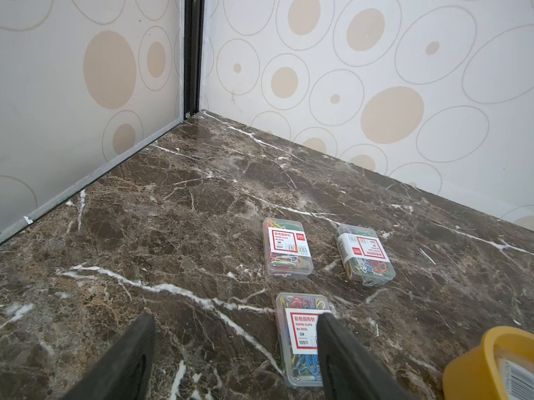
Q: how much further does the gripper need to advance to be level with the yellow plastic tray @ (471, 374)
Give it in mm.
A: 37
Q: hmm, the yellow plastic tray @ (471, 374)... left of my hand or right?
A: right
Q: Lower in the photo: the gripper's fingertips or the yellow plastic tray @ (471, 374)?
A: the yellow plastic tray @ (471, 374)
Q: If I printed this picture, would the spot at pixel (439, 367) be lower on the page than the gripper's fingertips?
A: yes
